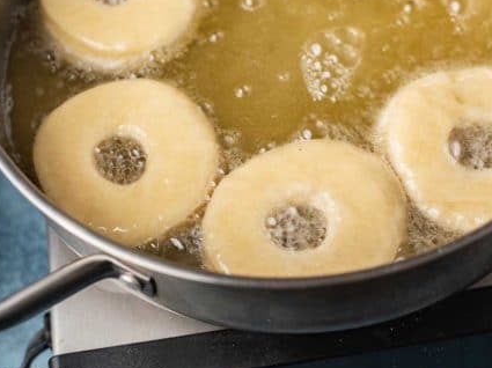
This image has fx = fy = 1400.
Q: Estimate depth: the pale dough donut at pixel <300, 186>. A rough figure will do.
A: Roughly 0.56 m
